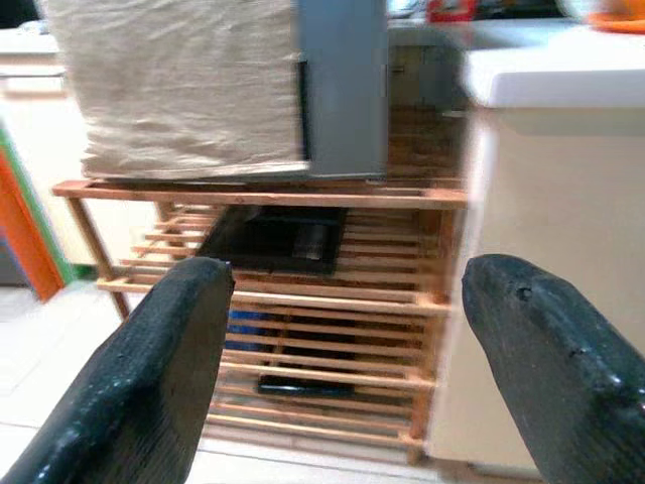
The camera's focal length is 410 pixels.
Q1. Looking at this photo, is the point at (249, 393) farther from the camera than the point at (481, 66)? (yes/no)
A1. Yes.

Q2. Need depth of the point at (382, 78) from the camera. Report lengths in inches. Just the number.
A2. 19.6

Q3. The point at (94, 143) is further than the point at (488, 213) by how much, in inches? Just the number.
A3. 3.5

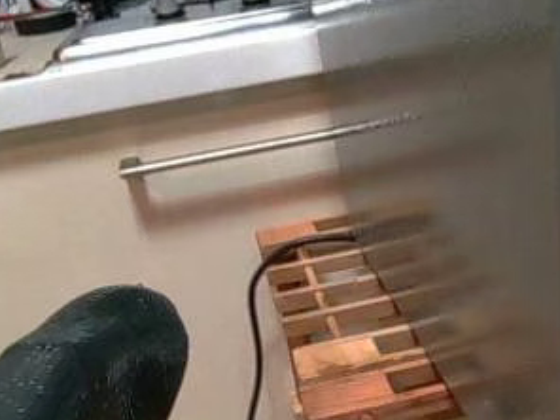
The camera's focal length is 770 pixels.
Q4. Looking at this photo, is the point at (437, 405) farther from the camera than the point at (333, 212)? (yes/no)
A4. No.

Q5. Need depth of the point at (506, 12) from the camera. Report lengths in inches. Just the number.
A5. 9.4

Q6. The point at (262, 129) is further than the point at (29, 400) by how much, in inches? Just the number.
A6. 23.8

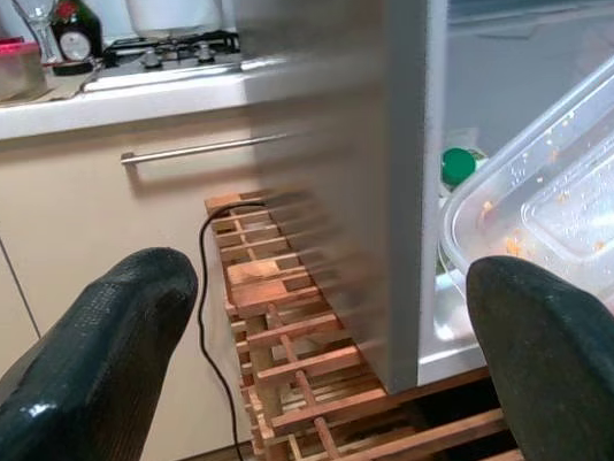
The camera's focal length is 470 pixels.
Q7. Looking at this photo, is the point at (453, 153) farther from the camera than the point at (124, 63)? (yes/no)
A7. No.

Q8. Need depth of the point at (351, 383) from the camera. Report lengths in inches. Just the number.
A8. 15.1

Q9. The point at (222, 348) is further than the point at (417, 268) by how much, in inches? Just the number.
A9. 20.8

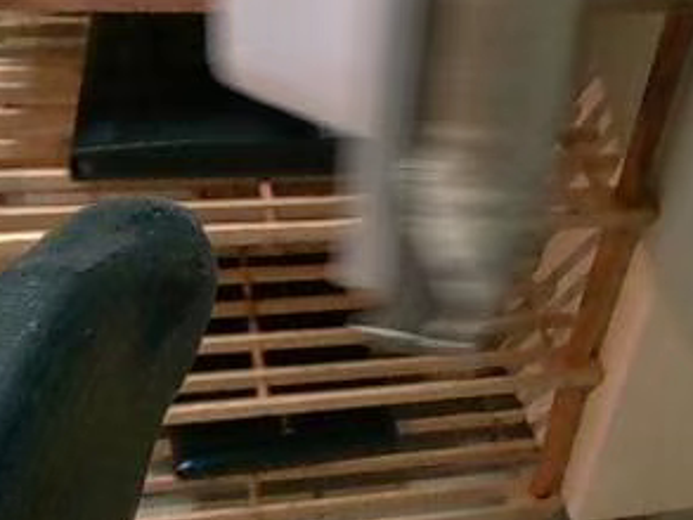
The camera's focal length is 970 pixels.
Q10. Looking at this photo, is the point at (594, 369) farther from the camera than the point at (72, 152)? (yes/no)
A10. Yes.

Q11. Need depth of the point at (1, 53) from the camera. Report lengths in inches. Just the number.
A11. 34.2

